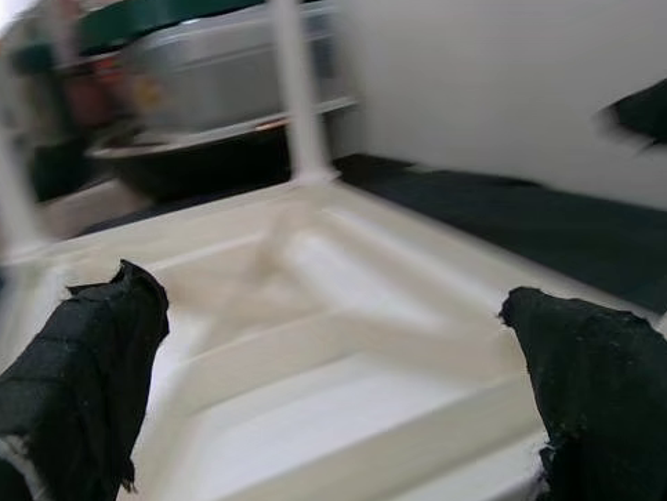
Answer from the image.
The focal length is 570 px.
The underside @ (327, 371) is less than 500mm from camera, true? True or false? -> True
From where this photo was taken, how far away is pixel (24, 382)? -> 63mm
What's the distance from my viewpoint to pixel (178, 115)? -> 749mm
